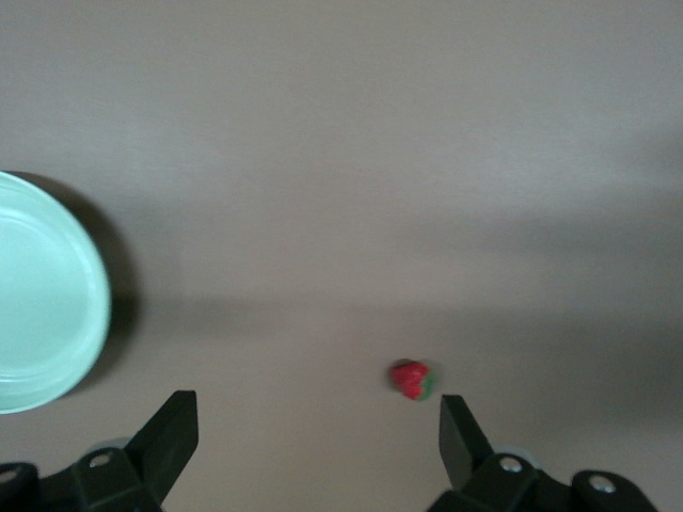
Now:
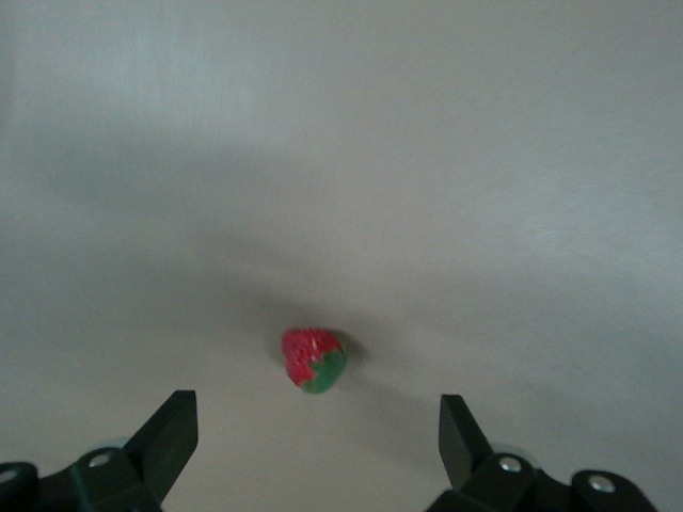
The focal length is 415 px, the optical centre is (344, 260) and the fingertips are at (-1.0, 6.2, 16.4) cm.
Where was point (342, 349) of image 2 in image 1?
[435, 373]
